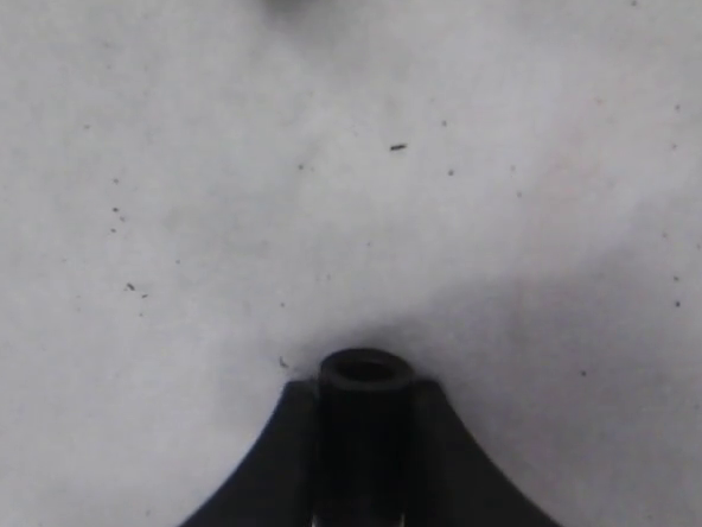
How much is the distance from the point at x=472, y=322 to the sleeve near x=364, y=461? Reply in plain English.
They're about 31 millimetres apart.
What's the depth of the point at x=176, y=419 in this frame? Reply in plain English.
Close to 120 millimetres.
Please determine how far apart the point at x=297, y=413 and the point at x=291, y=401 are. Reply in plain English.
Around 4 millimetres, point to point.
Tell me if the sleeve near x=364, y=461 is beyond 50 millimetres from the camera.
yep
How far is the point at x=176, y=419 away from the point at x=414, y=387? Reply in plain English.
I'd say 50 millimetres.
